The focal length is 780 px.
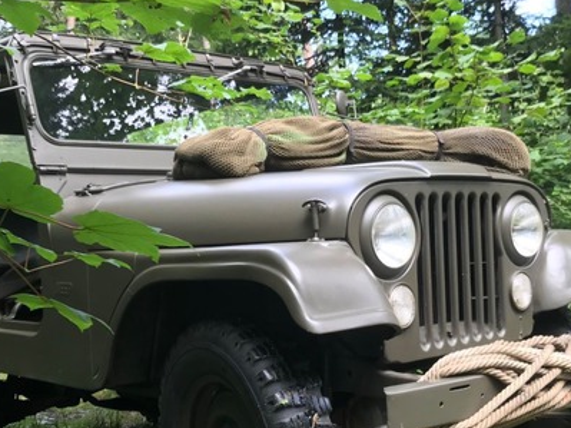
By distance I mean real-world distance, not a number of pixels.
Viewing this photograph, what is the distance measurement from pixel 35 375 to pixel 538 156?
12.9 ft

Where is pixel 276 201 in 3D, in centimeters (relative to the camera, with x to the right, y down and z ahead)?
(-3, -4, 249)

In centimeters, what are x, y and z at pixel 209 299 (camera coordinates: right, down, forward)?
(-27, 30, 273)

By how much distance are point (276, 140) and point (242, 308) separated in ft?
2.02

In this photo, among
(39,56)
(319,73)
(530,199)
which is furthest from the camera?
(319,73)

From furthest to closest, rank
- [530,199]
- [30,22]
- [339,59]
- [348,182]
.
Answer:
1. [339,59]
2. [530,199]
3. [348,182]
4. [30,22]

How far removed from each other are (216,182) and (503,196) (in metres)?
0.99

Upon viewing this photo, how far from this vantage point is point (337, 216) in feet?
7.73

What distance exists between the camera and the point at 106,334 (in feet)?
8.89

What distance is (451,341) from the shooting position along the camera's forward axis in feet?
8.42

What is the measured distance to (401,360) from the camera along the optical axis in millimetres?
2419

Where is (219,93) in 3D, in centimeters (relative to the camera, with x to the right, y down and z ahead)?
(-28, -50, 331)

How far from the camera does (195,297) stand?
9.02 ft

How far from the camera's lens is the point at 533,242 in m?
2.82

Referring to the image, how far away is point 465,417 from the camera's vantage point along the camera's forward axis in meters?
2.28

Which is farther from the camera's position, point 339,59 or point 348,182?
point 339,59

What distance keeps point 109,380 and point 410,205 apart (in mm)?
1203

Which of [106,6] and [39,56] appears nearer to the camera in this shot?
[106,6]

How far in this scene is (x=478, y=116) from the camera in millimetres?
5507

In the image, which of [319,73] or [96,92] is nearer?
[96,92]

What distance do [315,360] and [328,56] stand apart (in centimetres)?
738

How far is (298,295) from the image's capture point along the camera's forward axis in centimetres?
208

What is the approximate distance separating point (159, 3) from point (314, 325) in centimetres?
94
